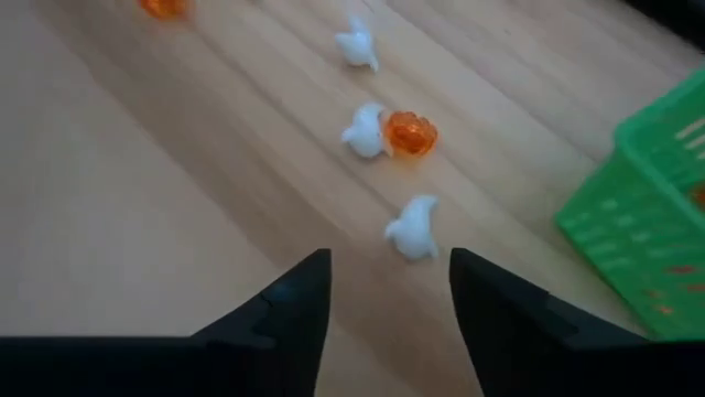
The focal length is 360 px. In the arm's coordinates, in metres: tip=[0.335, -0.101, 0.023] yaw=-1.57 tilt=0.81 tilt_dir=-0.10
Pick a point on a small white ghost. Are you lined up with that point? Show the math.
Small white ghost: at (408, 231)
Where the gripper would land if lowered vertically: (373, 286)
Gap right in the image ≈ 0.013 m
Gap up in the image ≈ 0.020 m
Image right, in the arm's axes = (cos(yaw), sin(yaw)) = (cos(-1.57), sin(-1.57)) = (0.001, -1.000)
Image up, in the arm's axes = (-sin(yaw), cos(yaw)) = (1.000, 0.001)
Move = gap right × image right + gap up × image up = 0.013 × (0.001, -1.000) + 0.020 × (1.000, 0.001) = (0.020, -0.013) m
New position = tip + move = (0.335, -0.101) + (0.020, -0.013) = (0.355, -0.114) m
Length of the move = √(0.020² + (-0.013)²) = 0.024 m
Lined up (within 0.02 m)? 0.024 ≥ 0.02, so no
